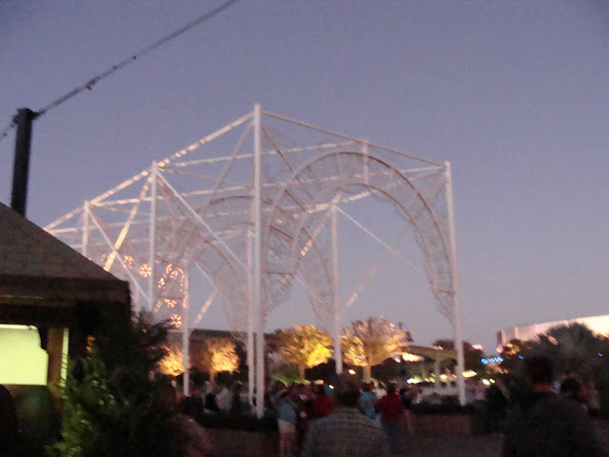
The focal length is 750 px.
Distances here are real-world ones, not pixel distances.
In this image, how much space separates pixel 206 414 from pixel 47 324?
6.96 metres

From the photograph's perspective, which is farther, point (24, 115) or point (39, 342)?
point (24, 115)

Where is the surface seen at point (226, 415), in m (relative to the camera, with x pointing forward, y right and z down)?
(14.98, -1.54, 3.72)

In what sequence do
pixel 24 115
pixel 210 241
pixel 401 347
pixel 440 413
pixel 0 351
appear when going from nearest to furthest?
pixel 0 351 → pixel 24 115 → pixel 440 413 → pixel 210 241 → pixel 401 347

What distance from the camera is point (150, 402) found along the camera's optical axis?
7.03 metres

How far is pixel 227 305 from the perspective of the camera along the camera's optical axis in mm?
26750

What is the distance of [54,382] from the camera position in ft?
29.0

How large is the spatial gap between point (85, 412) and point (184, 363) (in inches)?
589

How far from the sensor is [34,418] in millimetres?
8562

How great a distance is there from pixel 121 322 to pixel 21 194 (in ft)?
18.7

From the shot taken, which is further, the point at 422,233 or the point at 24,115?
the point at 422,233

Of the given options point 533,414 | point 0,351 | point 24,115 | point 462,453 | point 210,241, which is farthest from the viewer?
point 210,241

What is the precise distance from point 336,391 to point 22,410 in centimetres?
549

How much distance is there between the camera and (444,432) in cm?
1952

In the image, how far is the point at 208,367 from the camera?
39594mm

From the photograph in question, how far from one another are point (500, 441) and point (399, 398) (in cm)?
557

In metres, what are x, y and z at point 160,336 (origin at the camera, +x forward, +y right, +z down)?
(7.84, -1.50, 1.13)

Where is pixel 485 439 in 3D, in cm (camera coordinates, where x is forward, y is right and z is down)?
(1812, 437, 508)

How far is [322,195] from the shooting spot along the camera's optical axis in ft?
57.4

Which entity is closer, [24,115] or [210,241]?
[24,115]

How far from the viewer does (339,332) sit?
21266 mm

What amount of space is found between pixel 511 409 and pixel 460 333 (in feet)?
55.0

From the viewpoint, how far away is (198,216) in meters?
17.2
